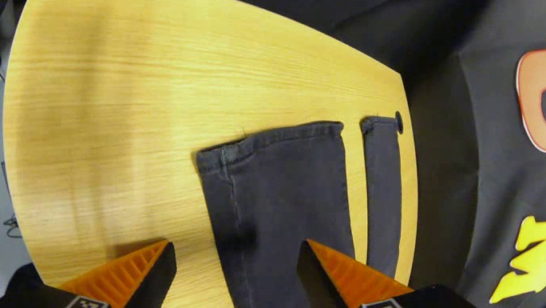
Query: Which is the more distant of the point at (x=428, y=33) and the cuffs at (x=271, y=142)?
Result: the point at (x=428, y=33)
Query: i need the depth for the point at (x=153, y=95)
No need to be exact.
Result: 143mm
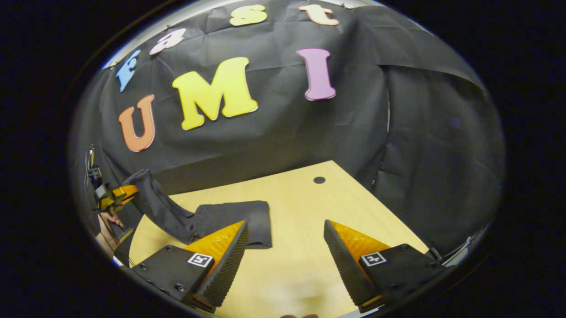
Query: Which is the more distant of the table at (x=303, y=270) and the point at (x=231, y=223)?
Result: the point at (x=231, y=223)
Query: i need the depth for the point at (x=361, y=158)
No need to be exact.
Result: 770mm
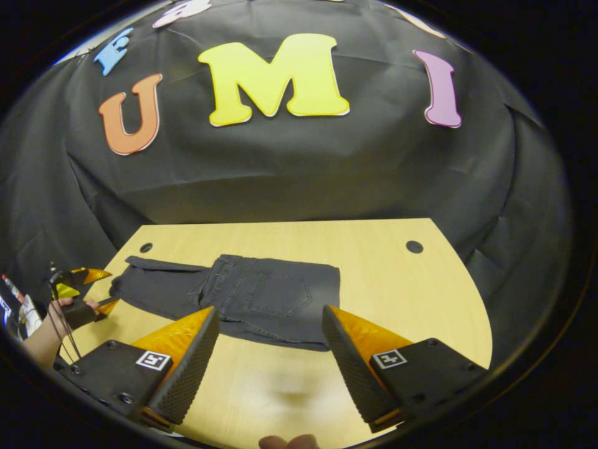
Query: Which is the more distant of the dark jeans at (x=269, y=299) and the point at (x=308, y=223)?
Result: the point at (x=308, y=223)
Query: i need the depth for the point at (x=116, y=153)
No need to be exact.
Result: 401mm
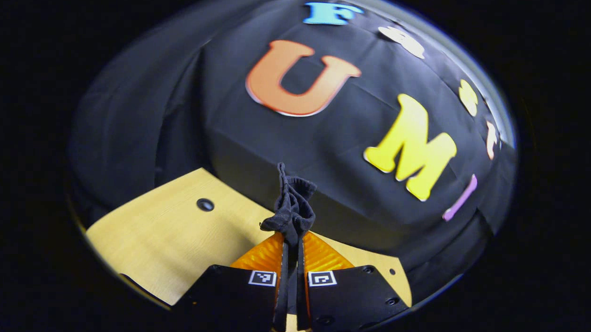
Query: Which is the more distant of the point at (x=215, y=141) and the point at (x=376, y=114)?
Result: the point at (x=215, y=141)
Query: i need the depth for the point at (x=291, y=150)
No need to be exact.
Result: 451mm
